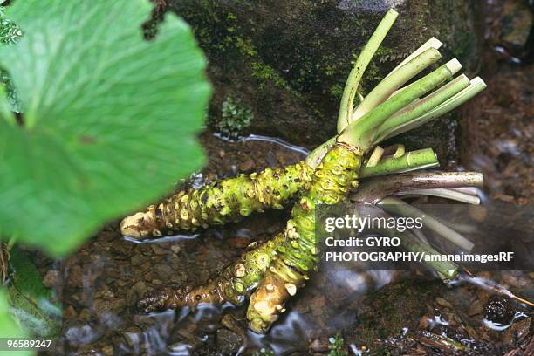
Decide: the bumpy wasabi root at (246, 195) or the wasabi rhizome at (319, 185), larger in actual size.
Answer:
The wasabi rhizome.
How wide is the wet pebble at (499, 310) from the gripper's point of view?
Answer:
23 mm.
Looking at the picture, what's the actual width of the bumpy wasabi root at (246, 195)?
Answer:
28 mm.
